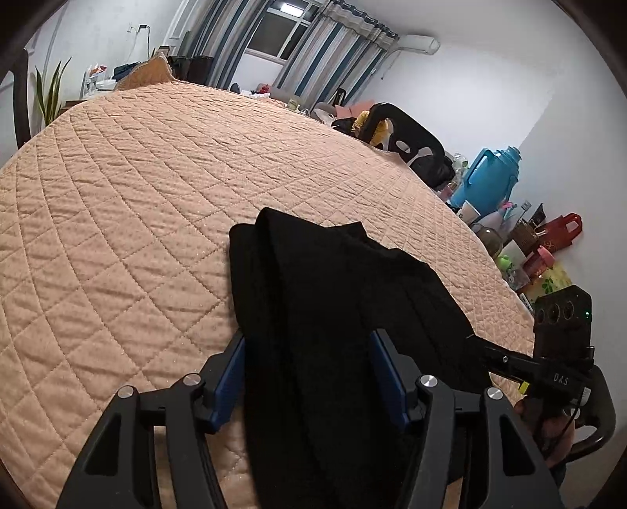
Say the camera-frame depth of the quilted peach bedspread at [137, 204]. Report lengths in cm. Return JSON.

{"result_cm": 13.8}

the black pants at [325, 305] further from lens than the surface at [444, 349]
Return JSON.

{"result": false}

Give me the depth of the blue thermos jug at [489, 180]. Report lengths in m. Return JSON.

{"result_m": 0.612}

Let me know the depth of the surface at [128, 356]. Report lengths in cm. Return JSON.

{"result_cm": 8.4}

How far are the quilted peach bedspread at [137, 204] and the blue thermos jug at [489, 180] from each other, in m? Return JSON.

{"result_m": 0.913}

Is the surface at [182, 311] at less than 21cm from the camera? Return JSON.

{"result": true}

